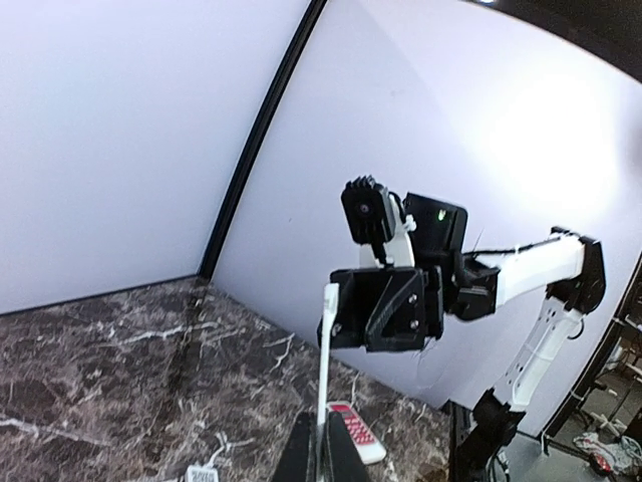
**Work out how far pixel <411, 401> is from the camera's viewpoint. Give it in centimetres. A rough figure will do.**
68 centimetres

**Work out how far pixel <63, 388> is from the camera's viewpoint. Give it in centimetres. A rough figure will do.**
34 centimetres

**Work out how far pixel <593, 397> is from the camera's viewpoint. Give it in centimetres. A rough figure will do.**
259 centimetres

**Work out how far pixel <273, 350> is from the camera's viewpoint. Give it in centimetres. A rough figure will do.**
68 centimetres

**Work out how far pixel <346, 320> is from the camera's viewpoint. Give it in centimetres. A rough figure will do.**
29 centimetres

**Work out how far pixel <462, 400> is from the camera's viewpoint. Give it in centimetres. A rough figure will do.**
74 centimetres

